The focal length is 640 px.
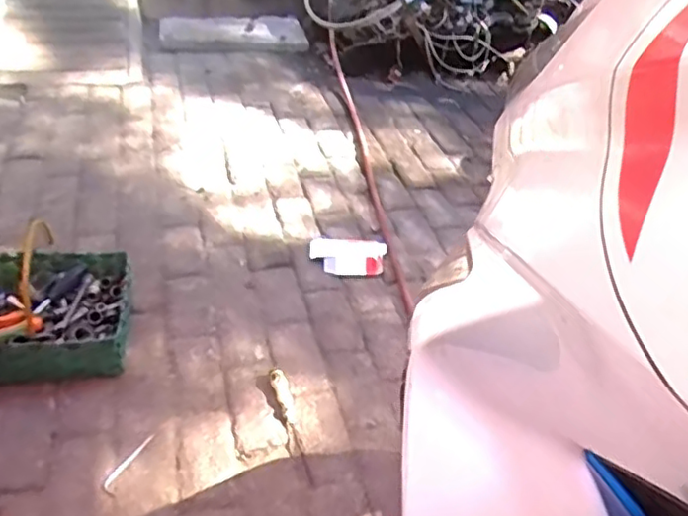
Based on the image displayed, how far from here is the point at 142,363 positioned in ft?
4.19

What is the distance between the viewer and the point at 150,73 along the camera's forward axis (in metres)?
2.48

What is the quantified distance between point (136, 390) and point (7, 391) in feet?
0.74

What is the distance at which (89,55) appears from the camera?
2.40 metres

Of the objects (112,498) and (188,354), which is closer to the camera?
(112,498)

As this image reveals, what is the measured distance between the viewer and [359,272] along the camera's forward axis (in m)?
1.56

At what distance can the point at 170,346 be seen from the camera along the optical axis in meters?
1.33

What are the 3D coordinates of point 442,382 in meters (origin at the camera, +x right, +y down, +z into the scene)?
(0.059, 0.075, 0.385)

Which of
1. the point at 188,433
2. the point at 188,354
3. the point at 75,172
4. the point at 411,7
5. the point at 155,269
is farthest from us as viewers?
the point at 411,7

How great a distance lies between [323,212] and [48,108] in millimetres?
1248

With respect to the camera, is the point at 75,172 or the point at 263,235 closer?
the point at 263,235

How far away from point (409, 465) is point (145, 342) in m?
1.03

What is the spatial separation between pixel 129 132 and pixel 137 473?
1522 mm

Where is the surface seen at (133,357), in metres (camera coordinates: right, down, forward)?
(-0.419, 0.198, 1.284)

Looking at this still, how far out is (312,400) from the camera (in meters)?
1.25

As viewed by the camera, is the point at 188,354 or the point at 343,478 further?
the point at 188,354

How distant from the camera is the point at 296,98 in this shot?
244.3cm

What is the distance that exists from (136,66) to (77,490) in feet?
5.99

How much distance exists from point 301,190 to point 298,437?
0.88 metres

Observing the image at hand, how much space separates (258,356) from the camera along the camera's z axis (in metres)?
1.33

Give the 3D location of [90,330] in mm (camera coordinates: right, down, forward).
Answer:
(-485, 139, 1233)

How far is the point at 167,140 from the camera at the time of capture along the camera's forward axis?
2.05 metres

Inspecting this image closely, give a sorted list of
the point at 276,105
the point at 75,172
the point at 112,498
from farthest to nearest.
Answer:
the point at 276,105 > the point at 75,172 > the point at 112,498
